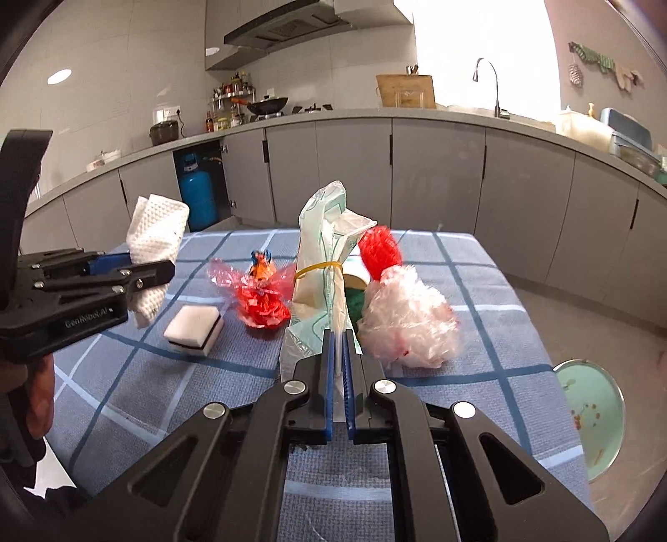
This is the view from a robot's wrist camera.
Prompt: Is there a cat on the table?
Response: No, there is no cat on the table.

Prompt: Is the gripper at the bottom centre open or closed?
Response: Nearly closed

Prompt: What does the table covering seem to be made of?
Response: It seems to be made of woven fabric.

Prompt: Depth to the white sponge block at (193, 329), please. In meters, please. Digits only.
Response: 0.245

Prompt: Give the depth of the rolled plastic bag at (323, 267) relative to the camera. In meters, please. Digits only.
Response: 0.140

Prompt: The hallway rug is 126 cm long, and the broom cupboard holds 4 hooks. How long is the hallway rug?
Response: The hallway rug is 126 cm long.

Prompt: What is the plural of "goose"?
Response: Geese

